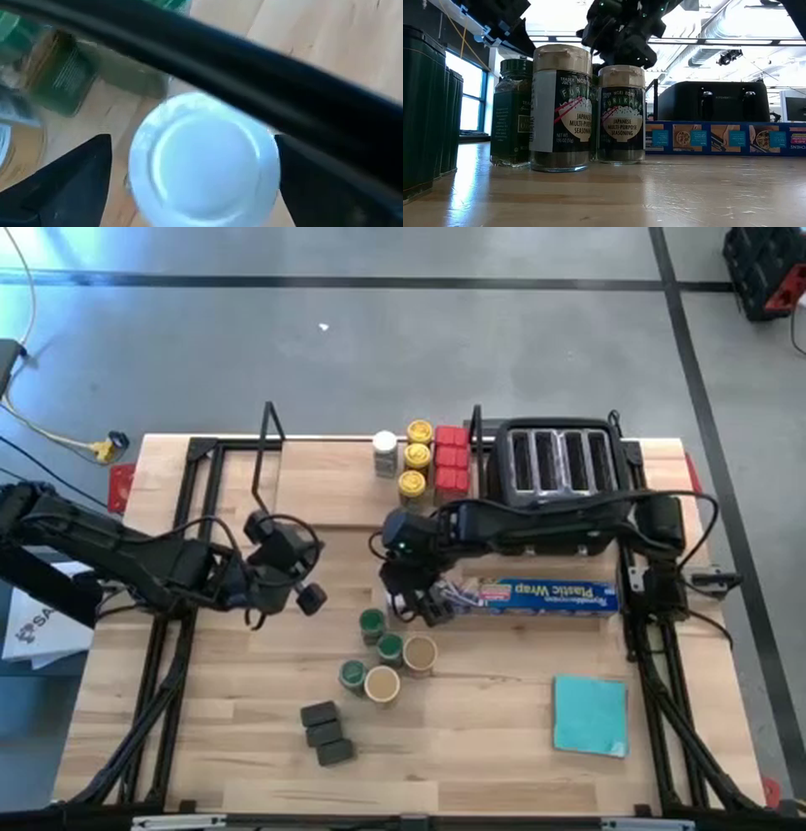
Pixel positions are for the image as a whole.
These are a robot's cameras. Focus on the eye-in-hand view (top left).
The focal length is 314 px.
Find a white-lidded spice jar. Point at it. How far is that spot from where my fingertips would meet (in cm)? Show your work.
Where the fingertips would meet: at (195, 147), depth ≈ 10.9 cm
White-lidded spice jar: at (204, 167), depth ≈ 8.6 cm
Ahead = object depth - fingertip depth = 8.6 - 10.9 = -2.3 cm
Right of the fingertips ≈ 0.0 cm
Down from the fingertips ≈ 0.2 cm
Straight-line distance = sqrt(ahead^2 + right^2 + down^2) = sqrt((-2.3)^2 + 0.0^2 + 0.2^2) = 2.3 cm
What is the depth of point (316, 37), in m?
0.211
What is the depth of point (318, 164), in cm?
8.0
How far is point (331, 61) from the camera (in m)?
0.207
